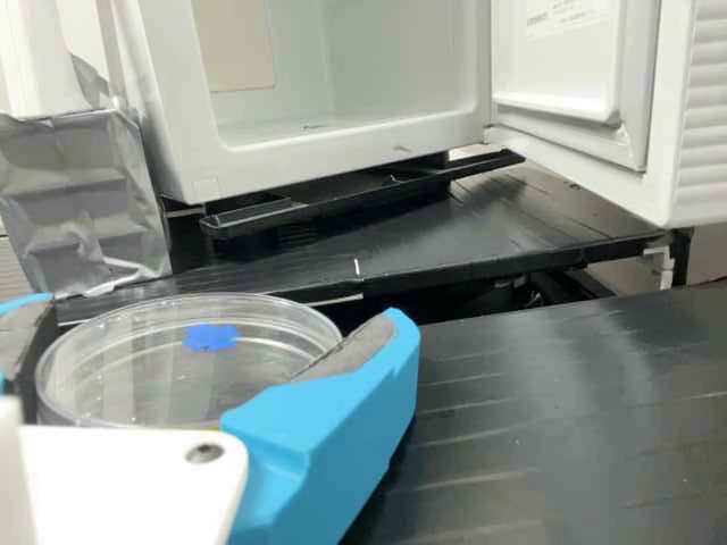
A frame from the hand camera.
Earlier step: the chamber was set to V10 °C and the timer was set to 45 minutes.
(1) Please tell me the depth of pixel (544, 75) as seen from the camera. Round it.
Solution: 36 centimetres
(2) Camera-to-incubator seen at (331, 160) range? Round it.
Solution: 43 centimetres
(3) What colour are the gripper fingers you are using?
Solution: Bright blue
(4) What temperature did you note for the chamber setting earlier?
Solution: The chamber was set to V10 °C.
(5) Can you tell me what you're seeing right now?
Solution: A gripper is holding a clear round dish in front of an open white box-shaped appliance that sits on a black surface.
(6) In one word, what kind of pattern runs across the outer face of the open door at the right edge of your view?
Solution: Ridged
